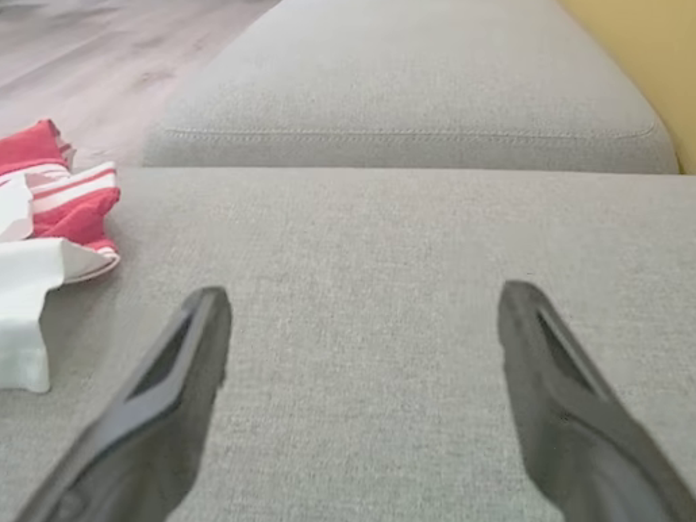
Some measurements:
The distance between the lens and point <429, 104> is 0.674 meters.
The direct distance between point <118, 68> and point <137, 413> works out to 2.422 meters.
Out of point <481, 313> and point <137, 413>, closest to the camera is point <137, 413>.
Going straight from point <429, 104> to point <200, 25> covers 2.497 meters.
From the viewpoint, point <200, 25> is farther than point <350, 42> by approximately 2.061 meters.
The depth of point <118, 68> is 2.279 meters.
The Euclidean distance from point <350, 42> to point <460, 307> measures 0.618 meters.
